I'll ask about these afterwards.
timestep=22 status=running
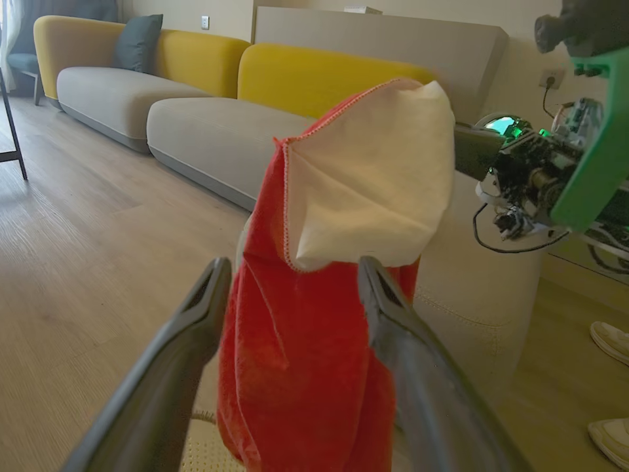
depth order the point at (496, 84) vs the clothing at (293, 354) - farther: the point at (496, 84)
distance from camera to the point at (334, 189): 15.7 cm
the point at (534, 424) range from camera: 75.0 cm
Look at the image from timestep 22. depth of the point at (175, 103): 151.1 cm
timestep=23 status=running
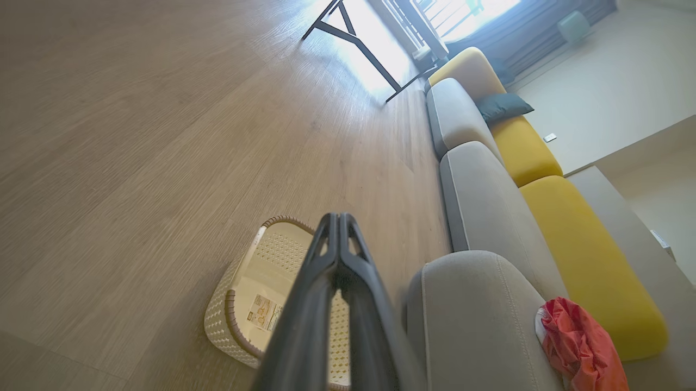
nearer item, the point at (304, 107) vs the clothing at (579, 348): the clothing at (579, 348)
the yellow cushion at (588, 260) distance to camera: 135.9 cm
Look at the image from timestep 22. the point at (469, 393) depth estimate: 6.4 cm
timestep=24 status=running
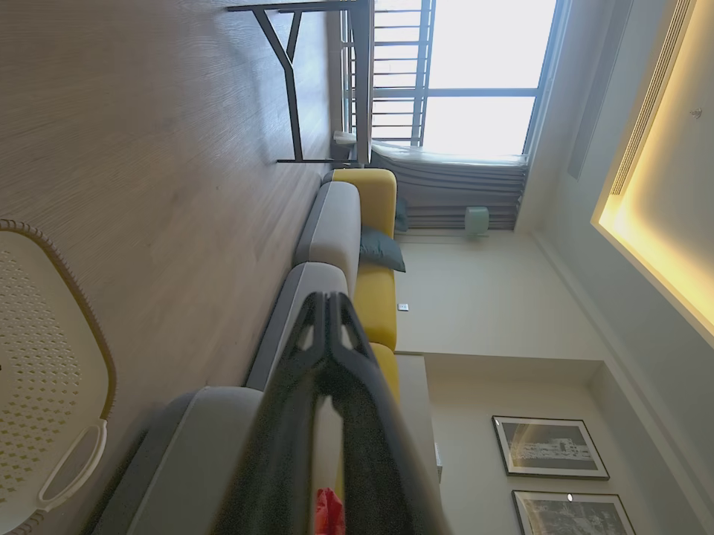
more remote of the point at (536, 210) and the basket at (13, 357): the point at (536, 210)
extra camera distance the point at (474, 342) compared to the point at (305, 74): 58.6 cm
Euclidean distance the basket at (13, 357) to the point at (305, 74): 225.1 cm
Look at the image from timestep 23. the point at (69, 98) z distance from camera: 47.2 cm
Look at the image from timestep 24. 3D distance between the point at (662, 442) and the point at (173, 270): 285.4 cm
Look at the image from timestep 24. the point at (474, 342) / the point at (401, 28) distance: 285.0 cm
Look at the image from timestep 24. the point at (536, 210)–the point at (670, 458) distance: 246.3 cm
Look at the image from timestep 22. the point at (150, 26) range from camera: 213.8 cm
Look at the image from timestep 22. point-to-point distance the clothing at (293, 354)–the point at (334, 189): 10.9 cm
